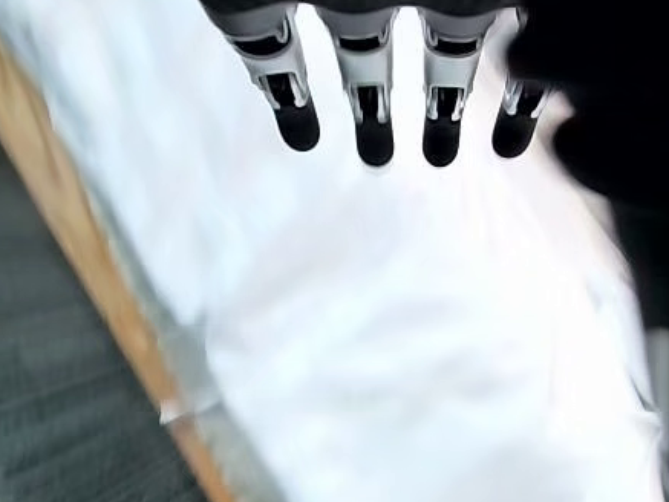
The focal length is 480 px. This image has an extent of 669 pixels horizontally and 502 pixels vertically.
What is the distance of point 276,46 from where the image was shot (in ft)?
0.41

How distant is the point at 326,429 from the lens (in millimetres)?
342

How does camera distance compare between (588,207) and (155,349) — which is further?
(155,349)

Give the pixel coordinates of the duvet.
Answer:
(406, 354)

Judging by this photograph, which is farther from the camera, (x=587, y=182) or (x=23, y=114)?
(x=23, y=114)

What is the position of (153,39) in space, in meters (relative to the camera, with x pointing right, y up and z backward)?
(-0.143, 0.172, -0.410)

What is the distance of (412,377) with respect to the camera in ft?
1.11

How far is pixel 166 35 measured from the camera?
0.41 meters

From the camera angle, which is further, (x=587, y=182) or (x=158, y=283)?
(x=158, y=283)

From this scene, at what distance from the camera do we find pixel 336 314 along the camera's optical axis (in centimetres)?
35.4

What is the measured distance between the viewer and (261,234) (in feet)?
1.21

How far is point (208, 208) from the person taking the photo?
1.248 feet

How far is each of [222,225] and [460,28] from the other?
29.2cm

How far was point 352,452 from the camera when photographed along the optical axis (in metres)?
0.34

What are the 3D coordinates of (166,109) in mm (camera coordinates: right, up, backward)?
(-131, 112, -400)

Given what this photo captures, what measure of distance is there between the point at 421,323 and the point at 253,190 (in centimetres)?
16.2

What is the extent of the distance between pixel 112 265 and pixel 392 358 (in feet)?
0.90

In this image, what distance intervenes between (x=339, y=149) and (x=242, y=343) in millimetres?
161
